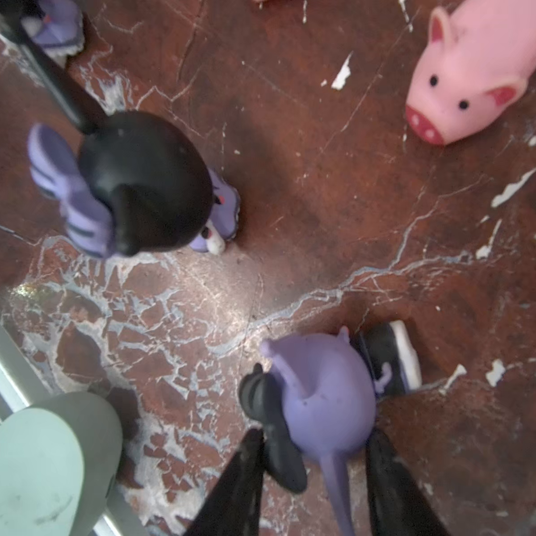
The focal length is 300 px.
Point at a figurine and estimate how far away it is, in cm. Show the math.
Pixel: (487, 45)
Endpoints: (423, 51), (527, 81)
Span in pixels = sqrt((527 - 423)^2 + (81 - 51)^2) = 108 px
Real span ≈ 3.1 cm
Depth = focal length * real span / span in pixels = 300 * 3.1 / 108 = 8.6 cm
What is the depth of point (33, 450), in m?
0.107
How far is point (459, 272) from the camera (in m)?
0.110
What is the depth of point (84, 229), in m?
0.067
